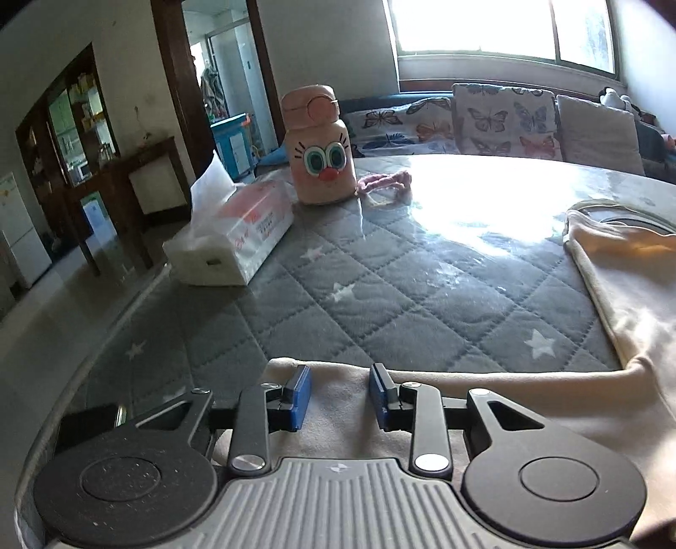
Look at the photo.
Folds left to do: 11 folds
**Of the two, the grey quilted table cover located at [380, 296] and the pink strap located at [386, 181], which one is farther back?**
pink strap

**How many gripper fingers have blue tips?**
Two.

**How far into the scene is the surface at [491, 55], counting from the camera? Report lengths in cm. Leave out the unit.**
172.6

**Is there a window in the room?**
Yes, there is.

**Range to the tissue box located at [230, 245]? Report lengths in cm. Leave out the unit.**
24.5

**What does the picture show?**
A gripper faces a table with a grey quilted cover, holding a beige cloth, a pack of tissues and a pink bottle with a cartoon face, with a cushioned sofa and a window behind.

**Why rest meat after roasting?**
To keep it juicy.

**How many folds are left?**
11 folds.

